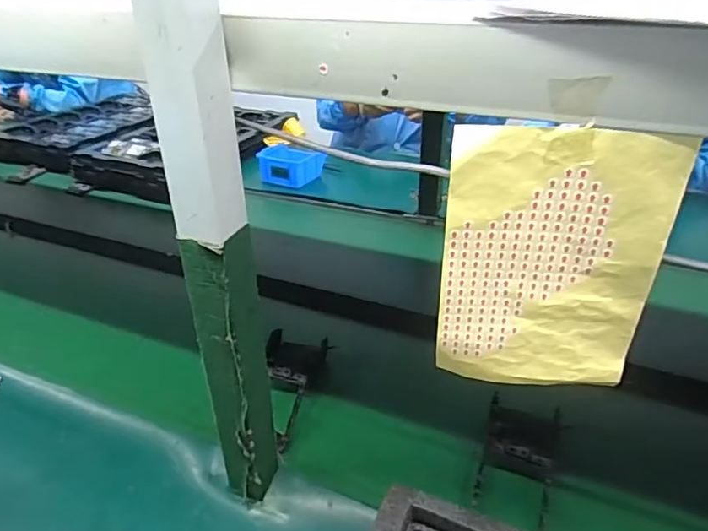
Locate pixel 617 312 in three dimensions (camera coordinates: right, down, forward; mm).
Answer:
(168, 30, 355)

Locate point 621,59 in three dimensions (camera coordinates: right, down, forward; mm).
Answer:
(133, -103, 278)

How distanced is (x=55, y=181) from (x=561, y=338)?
131.4cm

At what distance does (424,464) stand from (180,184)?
430 mm

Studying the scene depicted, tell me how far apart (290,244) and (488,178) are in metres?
0.801

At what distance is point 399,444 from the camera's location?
2.144 feet

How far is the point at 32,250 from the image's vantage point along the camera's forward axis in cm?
151.3

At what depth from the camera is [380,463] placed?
2.075ft

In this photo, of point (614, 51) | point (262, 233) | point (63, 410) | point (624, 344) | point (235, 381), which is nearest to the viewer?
point (614, 51)

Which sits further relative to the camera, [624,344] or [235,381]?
[235,381]

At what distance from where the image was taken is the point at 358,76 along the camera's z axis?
33.4 centimetres

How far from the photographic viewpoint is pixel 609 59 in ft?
0.920

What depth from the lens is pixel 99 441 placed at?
0.623m

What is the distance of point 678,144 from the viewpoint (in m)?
0.289

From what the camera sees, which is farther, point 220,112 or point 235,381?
point 235,381

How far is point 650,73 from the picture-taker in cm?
27.6

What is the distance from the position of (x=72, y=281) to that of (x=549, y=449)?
4.601ft

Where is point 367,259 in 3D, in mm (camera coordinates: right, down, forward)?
(25, -12, 1070)

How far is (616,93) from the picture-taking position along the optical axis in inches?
11.32

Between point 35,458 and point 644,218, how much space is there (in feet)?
2.133

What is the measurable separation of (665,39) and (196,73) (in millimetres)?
258

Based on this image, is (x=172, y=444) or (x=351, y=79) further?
(x=172, y=444)

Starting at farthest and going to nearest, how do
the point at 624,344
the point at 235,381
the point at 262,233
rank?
the point at 262,233 → the point at 235,381 → the point at 624,344
